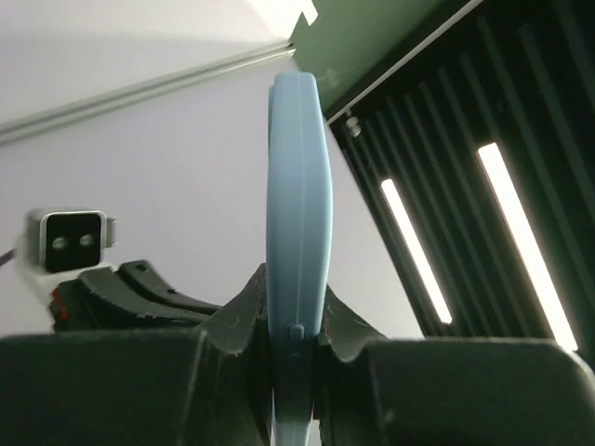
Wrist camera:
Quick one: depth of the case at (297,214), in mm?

Approx. 76 millimetres.

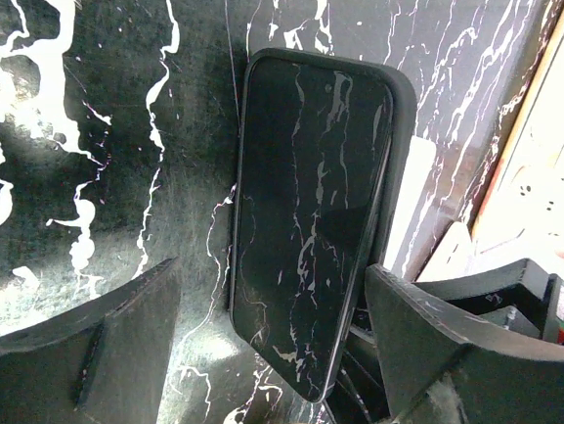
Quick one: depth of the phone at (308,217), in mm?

Approx. 150 millimetres.

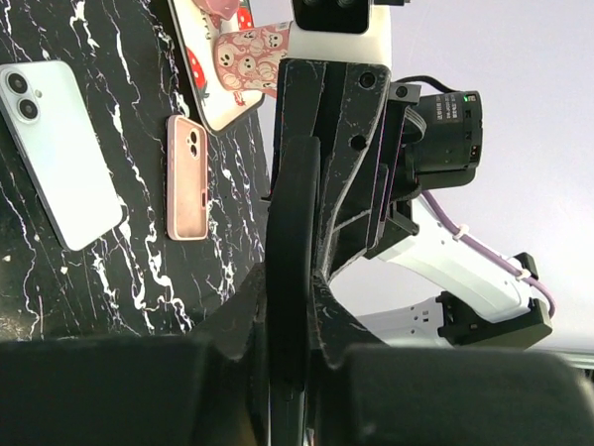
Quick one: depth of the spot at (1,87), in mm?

Approx. 261 millimetres.

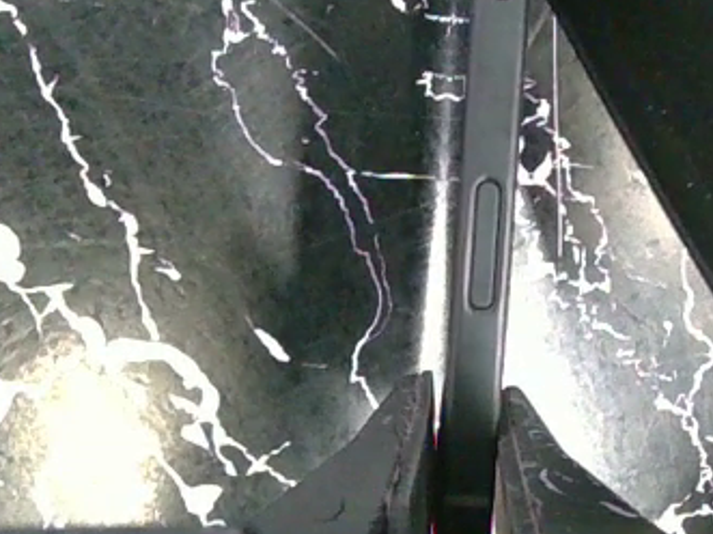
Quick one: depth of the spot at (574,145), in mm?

Approx. 205 millimetres.

